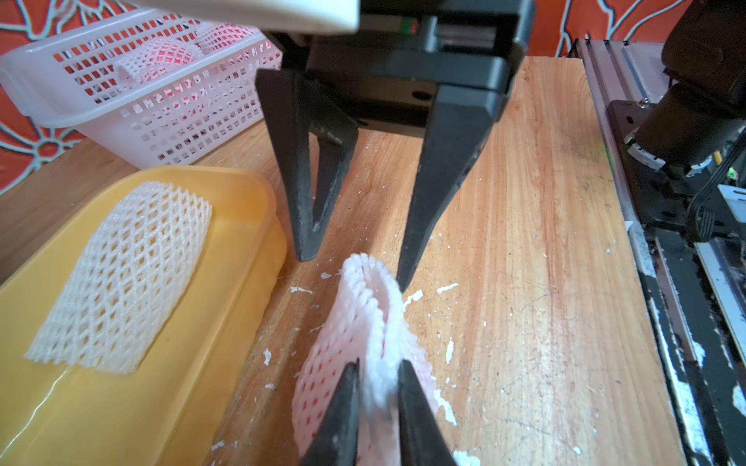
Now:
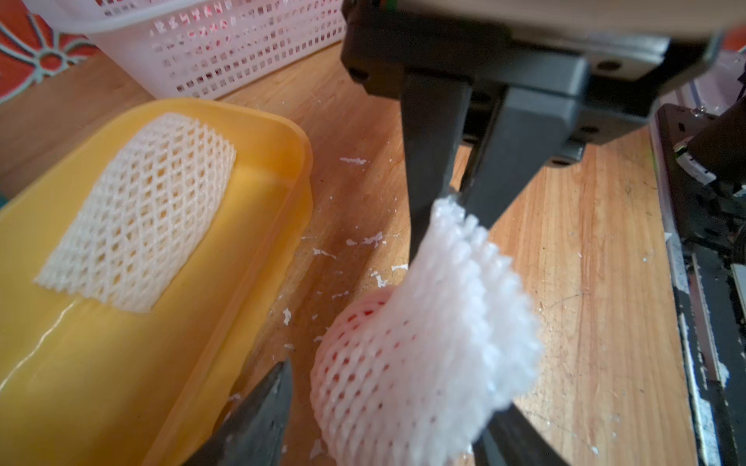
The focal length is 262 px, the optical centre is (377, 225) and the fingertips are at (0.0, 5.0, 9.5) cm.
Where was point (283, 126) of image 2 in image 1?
[249, 178]
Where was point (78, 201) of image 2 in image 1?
[65, 275]
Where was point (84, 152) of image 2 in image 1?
[68, 229]
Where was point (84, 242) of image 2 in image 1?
[69, 313]
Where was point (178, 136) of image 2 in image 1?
[153, 202]
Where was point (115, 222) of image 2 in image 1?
[97, 289]
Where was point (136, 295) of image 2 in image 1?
[119, 356]
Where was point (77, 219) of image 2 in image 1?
[63, 292]
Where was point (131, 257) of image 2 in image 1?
[113, 321]
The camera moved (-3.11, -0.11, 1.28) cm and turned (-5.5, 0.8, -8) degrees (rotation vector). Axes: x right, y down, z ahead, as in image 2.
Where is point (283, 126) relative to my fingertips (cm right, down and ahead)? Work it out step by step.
Same point in image 1: (249, 178)
Lens distortion: small
With the camera's turn undone = (249, 178) rotated by (5.5, -0.8, 8) degrees = (251, 133)
Shift in x = 251 - 283 = -32 px
Pixels from centre = 251 - 377 = -126 px
Depth = (focal length * move right - pixels from centre * move ahead) / shift = (262 * (-3.11) - (-126) * 1.28) / (-32) = (-814.82 - (-161.28)) / (-32) = -653.54 / (-32) = 20.4 cm
Right of the camera: about -7.3 cm
Down from the camera: about -7.3 cm
Offset = (right, down, depth) - fingertips = (-7.3, -7.3, 20.4) - (0.0, 5.0, 9.5) = (-7.3, -12.3, 10.9) cm
Between the fingers? no
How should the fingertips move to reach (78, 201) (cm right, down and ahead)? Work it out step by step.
Same point in image 1: (65, 275)
Lens distortion: small
With the camera's turn undone = (65, 275) rotated by (5.5, -0.8, 8) degrees = (56, 206)
Shift in x = 56 - 78 = -22 px
Pixels from centre = 56 - 377 = -321 px
Depth = (focal length * move right - pixels from centre * move ahead) / shift = (262 * (-3.11) - (-321) * 1.28) / (-22) = (-814.82 - (-410.88)) / (-22) = -403.94 / (-22) = 18.4 cm
Right of the camera = (x - centre x) * depth / focal length = (78 - 377) * 18.4 / 262 = -21.0 cm
Down from the camera = (y - centre y) * depth / focal length = (201 - 225) * 18.4 / 262 = -1.7 cm
Offset = (right, down, depth) - fingertips = (-21.0, -1.7, 18.4) - (0.0, 5.0, 9.5) = (-21.0, -6.7, 8.9) cm
Between the fingers? no
